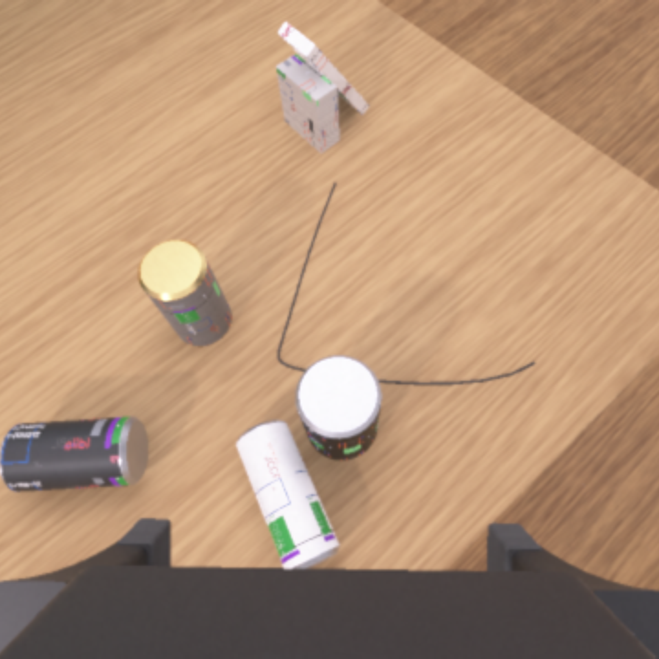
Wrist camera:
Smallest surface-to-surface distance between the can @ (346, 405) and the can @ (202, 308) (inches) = 5.0
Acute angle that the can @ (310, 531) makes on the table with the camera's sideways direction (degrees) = 65
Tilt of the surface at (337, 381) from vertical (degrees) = 90
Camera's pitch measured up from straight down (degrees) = 24
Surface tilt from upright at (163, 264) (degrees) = 90
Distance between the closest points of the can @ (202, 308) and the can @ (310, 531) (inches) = 4.7
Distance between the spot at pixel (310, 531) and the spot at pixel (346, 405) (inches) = 4.6
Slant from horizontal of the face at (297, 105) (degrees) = 90
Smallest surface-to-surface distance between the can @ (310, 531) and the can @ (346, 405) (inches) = 0.5
